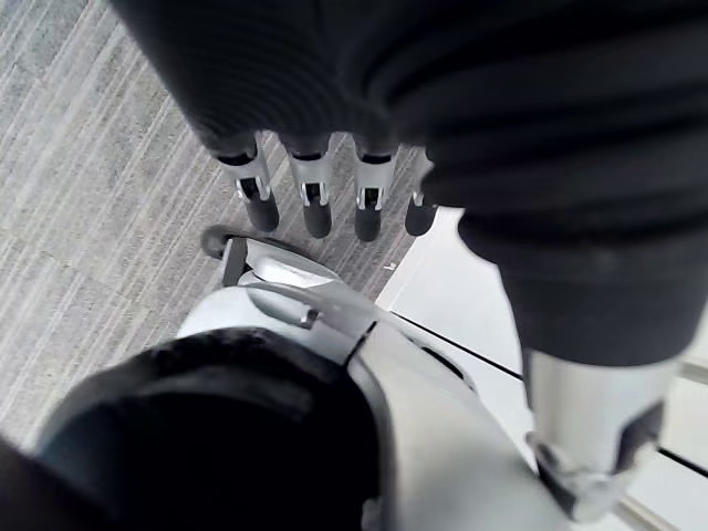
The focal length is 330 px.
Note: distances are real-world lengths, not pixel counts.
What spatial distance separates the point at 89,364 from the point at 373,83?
71.0 cm

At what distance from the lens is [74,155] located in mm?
506

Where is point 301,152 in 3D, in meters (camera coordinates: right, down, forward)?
(-0.024, -0.047, 0.128)

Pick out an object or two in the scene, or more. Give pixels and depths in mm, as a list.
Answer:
- floor (90,221): 524 mm

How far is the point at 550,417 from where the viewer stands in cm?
7.3

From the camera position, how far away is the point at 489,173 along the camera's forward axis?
0.056 metres

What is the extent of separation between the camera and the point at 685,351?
61 mm

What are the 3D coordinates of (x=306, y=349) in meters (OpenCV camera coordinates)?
(-0.016, 0.020, 0.093)

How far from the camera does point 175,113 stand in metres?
0.520

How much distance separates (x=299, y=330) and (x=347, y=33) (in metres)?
0.073

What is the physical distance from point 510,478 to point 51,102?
2.339 ft

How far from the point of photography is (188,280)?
56.6 centimetres

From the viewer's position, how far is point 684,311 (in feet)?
0.177

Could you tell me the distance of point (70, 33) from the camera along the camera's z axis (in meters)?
0.478

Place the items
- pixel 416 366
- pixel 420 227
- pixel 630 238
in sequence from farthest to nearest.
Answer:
pixel 420 227 → pixel 416 366 → pixel 630 238

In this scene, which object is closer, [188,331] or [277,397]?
[277,397]

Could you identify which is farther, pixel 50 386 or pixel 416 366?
pixel 50 386

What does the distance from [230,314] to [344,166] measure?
528 millimetres
